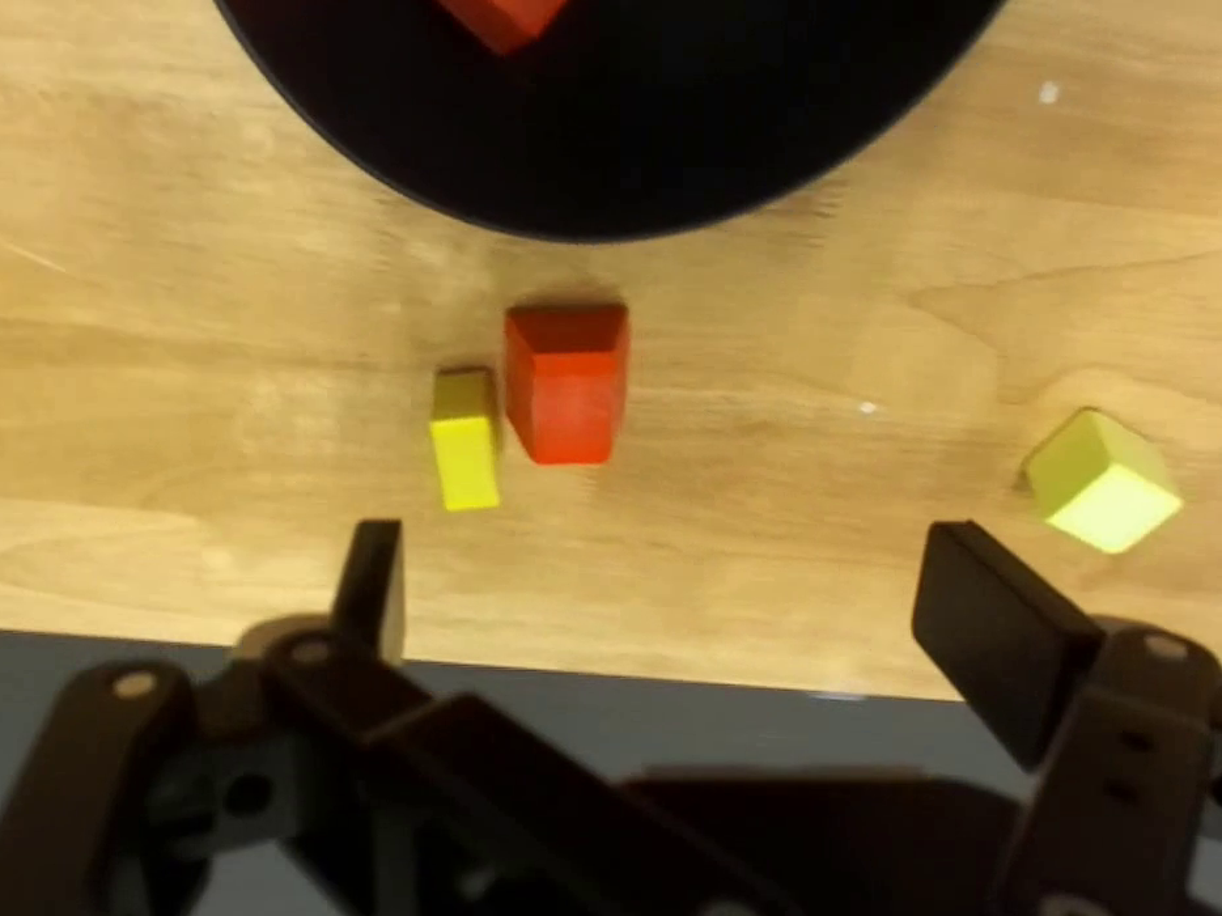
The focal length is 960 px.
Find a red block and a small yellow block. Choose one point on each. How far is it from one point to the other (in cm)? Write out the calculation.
Red block: pixel (567, 385), depth ≈ 28.4 cm
Small yellow block: pixel (465, 446), depth ≈ 30.1 cm
Offset in the image plane ≈ 3.6 cm
Depth offset = 30.1 - 28.4 = 1.7 cm
Distance = √(offset in the image plane² + depth offset²) = √(3.6² + 1.7²) = 4.0 cm
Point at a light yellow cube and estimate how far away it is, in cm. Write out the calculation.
Location: (1103, 486)
Edges: (1053, 429), (1144, 538)
Span in the image = √((1144 - 1053)² + (538 - 429)²) = 142 px
Actual span ≈ 4.5 cm
Depth = focal length · actual span / span in the image = 960 · 4.5 / 142 = 30.4 cm
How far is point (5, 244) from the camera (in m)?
0.29
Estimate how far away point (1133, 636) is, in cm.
11.9
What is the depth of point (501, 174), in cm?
22.9
